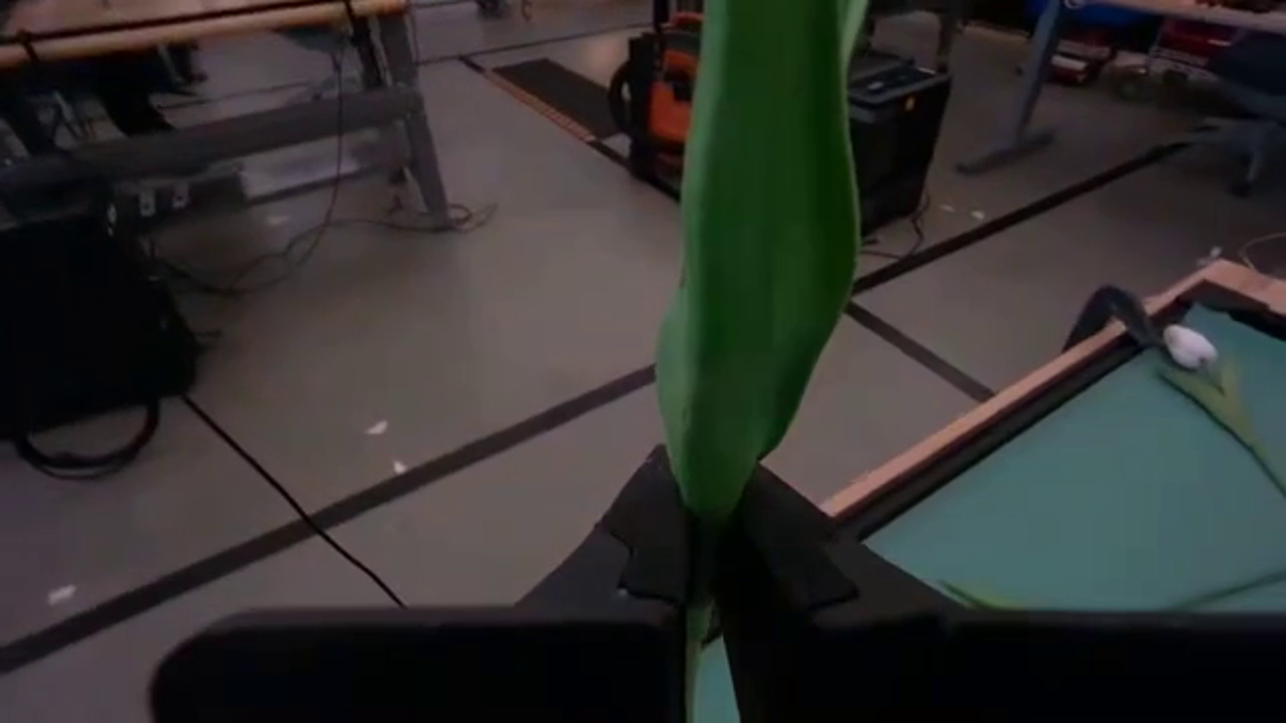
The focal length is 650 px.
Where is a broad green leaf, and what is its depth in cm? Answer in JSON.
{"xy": [770, 191], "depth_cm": 7.4}
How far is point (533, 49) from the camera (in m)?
4.648
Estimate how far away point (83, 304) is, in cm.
164.4
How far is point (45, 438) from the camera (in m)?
1.760
